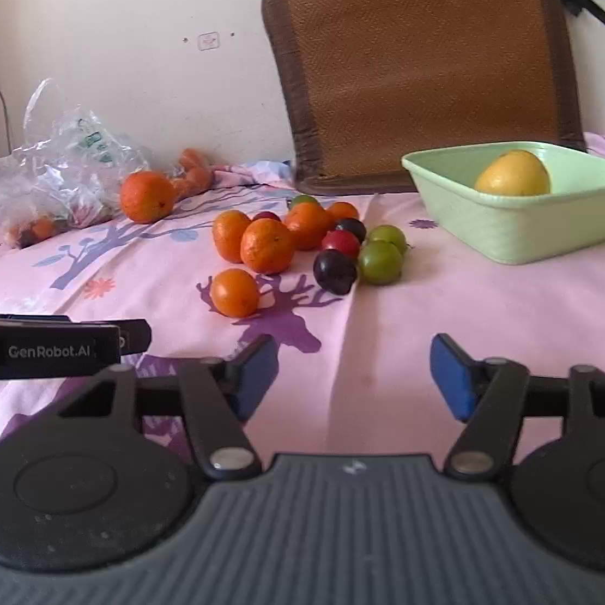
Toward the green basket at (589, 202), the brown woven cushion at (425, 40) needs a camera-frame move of 6.7 centimeters right, 22.6 centimeters down and 21.6 centimeters back.
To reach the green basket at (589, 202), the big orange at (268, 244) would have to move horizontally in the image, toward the right.
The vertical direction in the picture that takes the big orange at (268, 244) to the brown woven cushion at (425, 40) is up.
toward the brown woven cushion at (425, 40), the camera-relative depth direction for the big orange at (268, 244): farther
